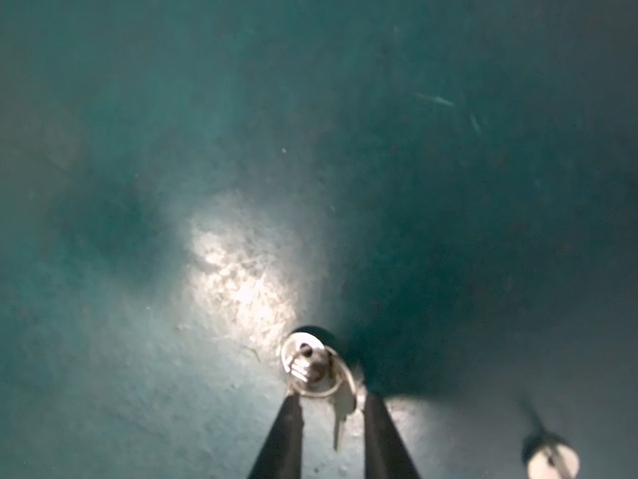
Prompt: Find: distance between gripper tips and the key at pixel <555, 462>. (in m)
Response: Something like 0.066 m.

